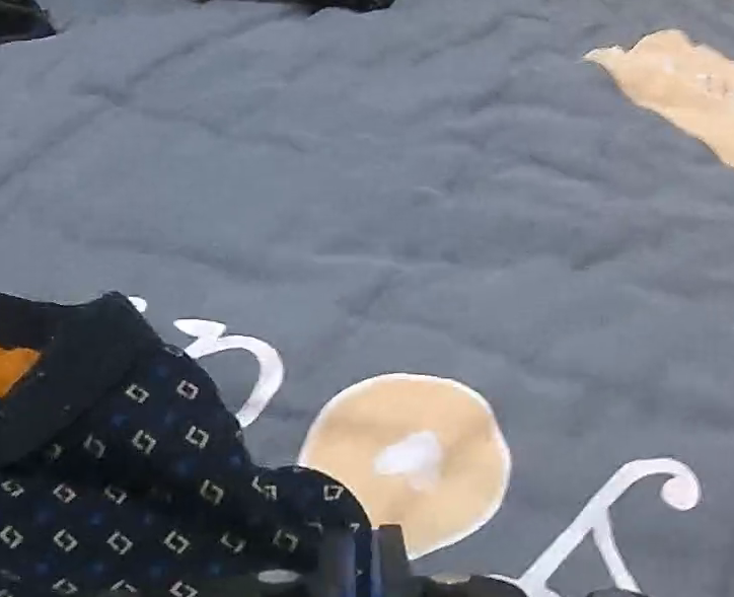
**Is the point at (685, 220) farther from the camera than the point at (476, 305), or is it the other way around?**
The point at (685, 220).

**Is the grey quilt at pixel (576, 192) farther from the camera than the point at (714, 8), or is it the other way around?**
The point at (714, 8).

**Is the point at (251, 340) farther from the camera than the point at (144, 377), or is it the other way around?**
The point at (251, 340).

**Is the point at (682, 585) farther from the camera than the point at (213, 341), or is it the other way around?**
The point at (213, 341).

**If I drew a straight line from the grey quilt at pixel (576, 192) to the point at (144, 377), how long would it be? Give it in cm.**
23.4 cm.

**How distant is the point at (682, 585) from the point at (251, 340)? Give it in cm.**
14.6 cm.

